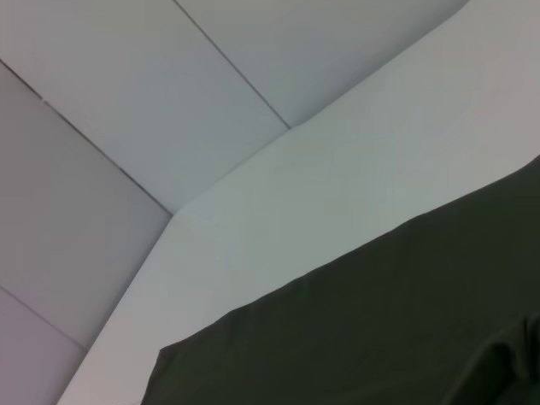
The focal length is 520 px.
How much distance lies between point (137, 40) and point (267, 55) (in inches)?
9.95

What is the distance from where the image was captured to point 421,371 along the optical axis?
342 mm

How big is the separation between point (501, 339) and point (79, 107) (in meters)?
1.026

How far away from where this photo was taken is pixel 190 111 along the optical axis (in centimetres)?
105.0

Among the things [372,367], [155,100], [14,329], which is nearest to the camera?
[372,367]

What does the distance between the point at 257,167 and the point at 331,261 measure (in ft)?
1.604

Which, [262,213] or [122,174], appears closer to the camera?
[262,213]

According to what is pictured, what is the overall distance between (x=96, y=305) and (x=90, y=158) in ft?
1.087

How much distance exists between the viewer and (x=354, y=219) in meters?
0.565

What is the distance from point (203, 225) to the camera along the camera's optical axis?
995mm

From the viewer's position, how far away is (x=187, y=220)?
110.9 cm

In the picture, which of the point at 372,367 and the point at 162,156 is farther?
the point at 162,156

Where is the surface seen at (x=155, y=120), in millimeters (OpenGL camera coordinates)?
(-240, 171, -1086)

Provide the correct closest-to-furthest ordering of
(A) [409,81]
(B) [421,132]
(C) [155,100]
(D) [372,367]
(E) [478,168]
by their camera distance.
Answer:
1. (D) [372,367]
2. (E) [478,168]
3. (B) [421,132]
4. (A) [409,81]
5. (C) [155,100]

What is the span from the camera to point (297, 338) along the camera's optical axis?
48.0cm

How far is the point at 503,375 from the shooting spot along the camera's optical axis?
0.285 metres

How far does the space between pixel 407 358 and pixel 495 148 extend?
218 millimetres

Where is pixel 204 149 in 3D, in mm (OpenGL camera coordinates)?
(-139, 112, -1102)

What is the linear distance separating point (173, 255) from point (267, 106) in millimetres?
342

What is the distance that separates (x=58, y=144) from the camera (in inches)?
43.63

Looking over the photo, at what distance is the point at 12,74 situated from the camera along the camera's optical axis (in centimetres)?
110.2

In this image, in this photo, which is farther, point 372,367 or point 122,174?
point 122,174

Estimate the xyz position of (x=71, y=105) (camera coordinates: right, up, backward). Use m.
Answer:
(-0.424, 0.207, -1.118)
